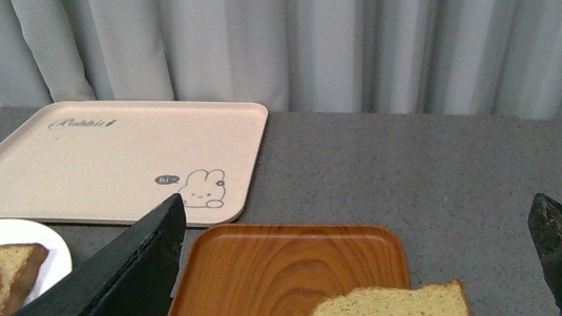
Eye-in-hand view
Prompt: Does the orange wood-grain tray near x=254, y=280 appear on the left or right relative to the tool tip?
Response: Left.

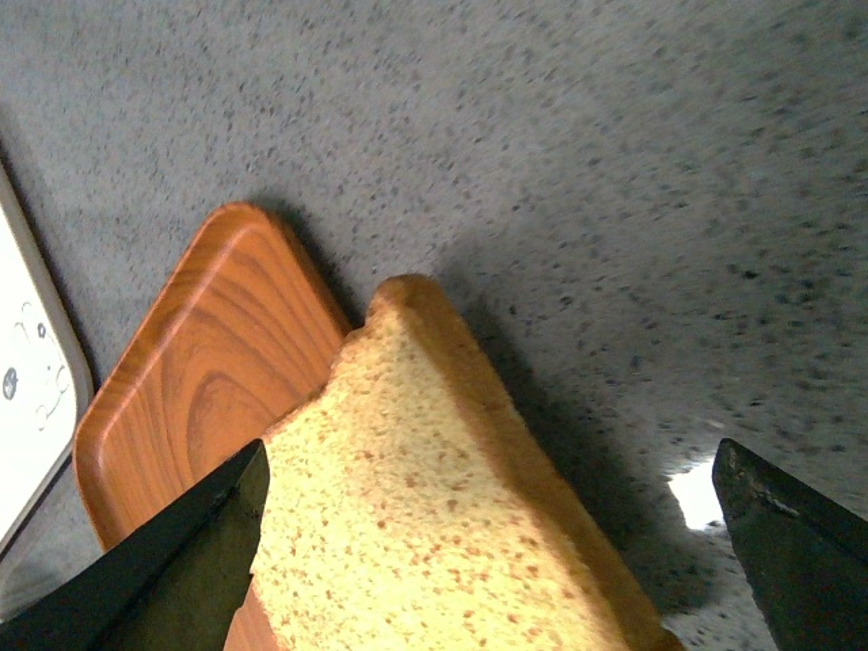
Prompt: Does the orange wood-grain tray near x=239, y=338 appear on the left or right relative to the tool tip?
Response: Left.

